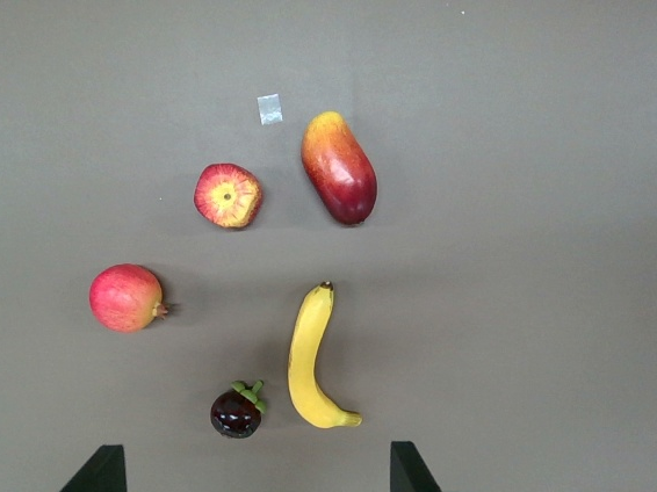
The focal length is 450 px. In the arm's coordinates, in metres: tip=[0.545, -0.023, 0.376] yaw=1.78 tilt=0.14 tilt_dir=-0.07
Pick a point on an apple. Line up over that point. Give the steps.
Apple: pixel (228, 197)
Spot straight below the gripper: (292, 264)
Offset right in the picture ~ -0.062 m
Offset up in the picture ~ 0.082 m
Picture right, in the arm's axes = (cos(yaw), sin(yaw)) = (cos(1.78), sin(1.78)) = (-0.208, 0.978)
Picture up, in the arm's axes = (-sin(yaw), cos(yaw)) = (-0.978, -0.208)
Move = offset right * picture right + offset up * picture up = -0.062 * (-0.208, 0.978) + 0.082 * (-0.978, -0.208) = (-0.067, -0.078) m
Goal = tip + move = (0.545, -0.023) + (-0.067, -0.078) = (0.478, -0.101) m
Distance to move = sqrt((-0.067)**2 + (-0.078)**2) = 0.103 m
Already lined up (within 0.02 m)? 0.103 >= 0.02, so no
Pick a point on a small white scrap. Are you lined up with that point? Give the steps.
Small white scrap: pixel (271, 115)
Spot straight below the gripper: (292, 264)
Offset right in the picture ~ -0.020 m
Offset up in the picture ~ 0.169 m
Picture right, in the arm's axes = (cos(yaw), sin(yaw)) = (cos(1.78), sin(1.78)) = (-0.208, 0.978)
Picture up, in the arm's axes = (-sin(yaw), cos(yaw)) = (-0.978, -0.208)
Move = offset right * picture right + offset up * picture up = -0.020 * (-0.208, 0.978) + 0.169 * (-0.978, -0.208) = (-0.161, -0.055) m
Goal = tip + move = (0.545, -0.023) + (-0.161, -0.055) = (0.384, -0.078) m
Distance to move = sqrt((-0.161)**2 + (-0.055)**2) = 0.170 m
Lined up (within 0.02 m)? 0.170 >= 0.02, so no
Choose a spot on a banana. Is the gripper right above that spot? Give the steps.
Banana: pixel (317, 409)
Spot straight below the gripper: (292, 264)
Offset right in the picture ~ 0.028 m
Offset up in the picture ~ -0.171 m
Picture right, in the arm's axes = (cos(yaw), sin(yaw)) = (cos(1.78), sin(1.78)) = (-0.208, 0.978)
Picture up, in the arm's axes = (-sin(yaw), cos(yaw)) = (-0.978, -0.208)
Move = offset right * picture right + offset up * picture up = 0.028 * (-0.208, 0.978) + (-0.171) * (-0.978, -0.208) = (0.161, 0.063) m
Goal = tip + move = (0.545, -0.023) + (0.161, 0.063) = (0.706, 0.040) m
Distance to move = sqrt(0.161**2 + 0.063**2) = 0.173 m
Lined up (within 0.02 m)? 0.173 >= 0.02, so no
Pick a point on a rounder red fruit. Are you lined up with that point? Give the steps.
Rounder red fruit: pixel (124, 292)
Spot straight below the gripper: (292, 264)
Offset right in the picture ~ -0.177 m
Offset up in the picture ~ -0.016 m
Picture right, in the arm's axes = (cos(yaw), sin(yaw)) = (cos(1.78), sin(1.78)) = (-0.208, 0.978)
Picture up, in the arm's axes = (-sin(yaw), cos(yaw)) = (-0.978, -0.208)
Move = offset right * picture right + offset up * picture up = -0.177 * (-0.208, 0.978) + (-0.016) * (-0.978, -0.208) = (0.052, -0.170) m
Goal = tip + move = (0.545, -0.023) + (0.052, -0.170) = (0.597, -0.193) m
Distance to move = sqrt(0.052**2 + (-0.170)**2) = 0.178 m
Lined up (within 0.02 m)? 0.178 >= 0.02, so no
